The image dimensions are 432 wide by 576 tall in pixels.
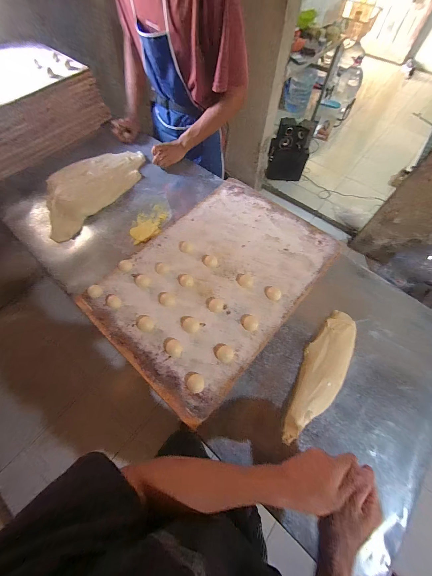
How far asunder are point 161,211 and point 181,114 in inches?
15.97

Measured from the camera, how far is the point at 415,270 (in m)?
1.51

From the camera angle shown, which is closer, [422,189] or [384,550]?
[384,550]

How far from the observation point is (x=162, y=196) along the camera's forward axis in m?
0.79

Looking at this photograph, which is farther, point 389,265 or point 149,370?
point 389,265

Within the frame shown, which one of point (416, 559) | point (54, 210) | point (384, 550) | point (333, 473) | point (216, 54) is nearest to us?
point (333, 473)

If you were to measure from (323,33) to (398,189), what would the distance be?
4.645 feet

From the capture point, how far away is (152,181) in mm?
825

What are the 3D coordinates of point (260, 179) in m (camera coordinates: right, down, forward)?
(0.403, -0.974, 2.017)

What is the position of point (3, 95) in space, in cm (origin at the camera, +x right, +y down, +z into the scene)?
(-95.9, -86.6, 101.3)

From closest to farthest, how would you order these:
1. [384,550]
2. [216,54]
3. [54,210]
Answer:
[384,550], [216,54], [54,210]

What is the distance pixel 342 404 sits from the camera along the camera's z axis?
505mm

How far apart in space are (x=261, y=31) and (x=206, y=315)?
1.64 m

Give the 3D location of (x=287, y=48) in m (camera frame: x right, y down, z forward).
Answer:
(0.407, -1.362, 1.280)

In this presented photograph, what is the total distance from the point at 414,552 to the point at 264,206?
2193mm

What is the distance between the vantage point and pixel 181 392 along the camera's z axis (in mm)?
473

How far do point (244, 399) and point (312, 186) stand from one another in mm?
2146

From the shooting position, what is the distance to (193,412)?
456 millimetres

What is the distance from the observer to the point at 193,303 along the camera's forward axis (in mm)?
562

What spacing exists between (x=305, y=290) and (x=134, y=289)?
0.44 metres

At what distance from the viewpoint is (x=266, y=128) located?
1.64 metres

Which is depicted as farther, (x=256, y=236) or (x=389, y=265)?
(x=389, y=265)

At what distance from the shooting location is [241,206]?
2.347 ft
